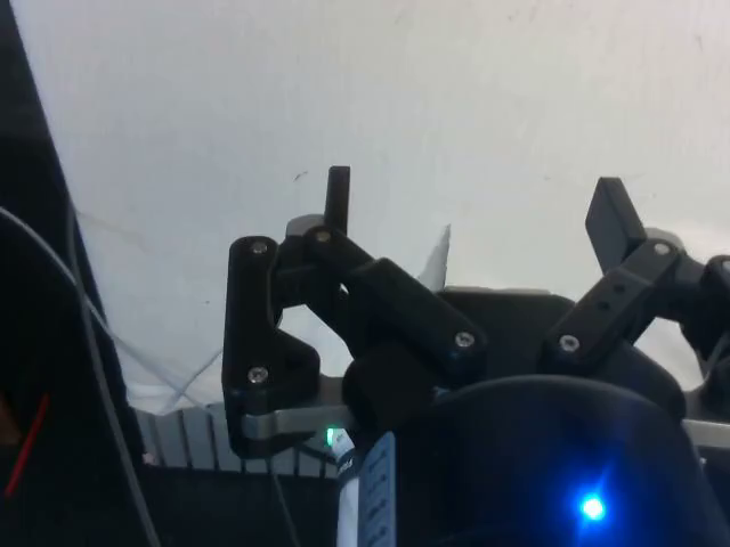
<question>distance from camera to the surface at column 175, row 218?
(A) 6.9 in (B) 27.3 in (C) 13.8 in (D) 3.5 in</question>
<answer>(B) 27.3 in</answer>
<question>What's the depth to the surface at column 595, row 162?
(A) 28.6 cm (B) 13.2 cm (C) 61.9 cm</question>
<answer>(C) 61.9 cm</answer>
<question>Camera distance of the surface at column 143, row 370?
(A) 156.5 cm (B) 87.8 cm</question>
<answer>(B) 87.8 cm</answer>
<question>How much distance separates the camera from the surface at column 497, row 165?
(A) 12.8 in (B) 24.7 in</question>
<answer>(B) 24.7 in</answer>
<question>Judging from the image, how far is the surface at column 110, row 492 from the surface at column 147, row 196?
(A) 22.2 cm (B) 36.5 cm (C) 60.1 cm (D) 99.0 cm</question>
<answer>(C) 60.1 cm</answer>
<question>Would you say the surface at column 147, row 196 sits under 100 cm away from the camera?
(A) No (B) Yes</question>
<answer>(B) Yes</answer>
